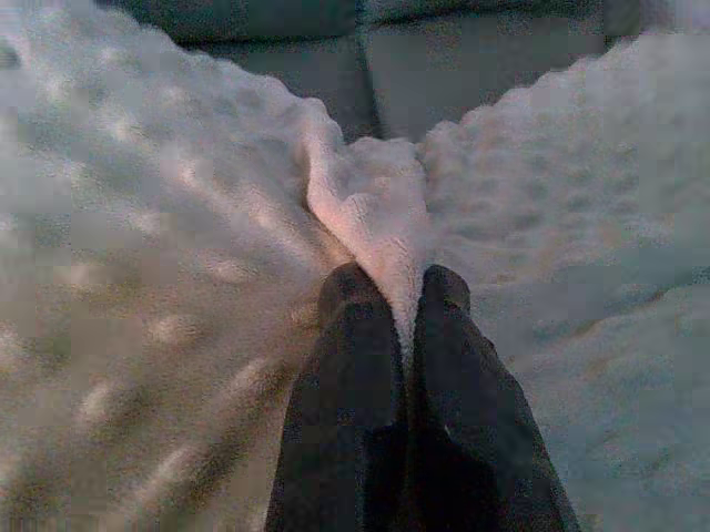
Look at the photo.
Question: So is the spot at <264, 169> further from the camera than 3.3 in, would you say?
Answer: yes

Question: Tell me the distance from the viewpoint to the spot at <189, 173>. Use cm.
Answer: Estimated at 10.5 cm.

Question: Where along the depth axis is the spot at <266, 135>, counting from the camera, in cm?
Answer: The camera is 13.3 cm from the spot at <266, 135>.

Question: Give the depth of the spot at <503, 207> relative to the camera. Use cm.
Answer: 14.2 cm, roughly.

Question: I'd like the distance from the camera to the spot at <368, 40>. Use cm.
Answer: It's about 63.4 cm away.

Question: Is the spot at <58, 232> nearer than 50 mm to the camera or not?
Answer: no

